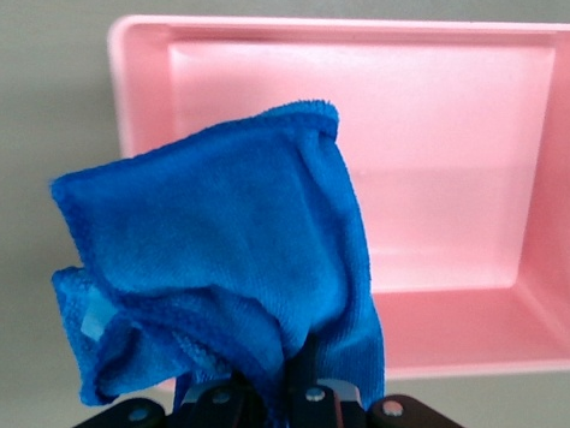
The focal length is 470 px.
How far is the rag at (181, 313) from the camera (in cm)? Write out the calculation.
Actual size ≈ 9.6 cm
Edges: (68, 341), (369, 269)
Apparent size = √((369 − 68)² + (341 − 269)²) = 309 px
Depth = focal length × actual size / apparent size = 470 × 9.6 / 309 = 14.6 cm
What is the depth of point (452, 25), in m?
0.273
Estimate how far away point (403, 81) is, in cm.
36.3
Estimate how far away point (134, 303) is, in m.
0.129
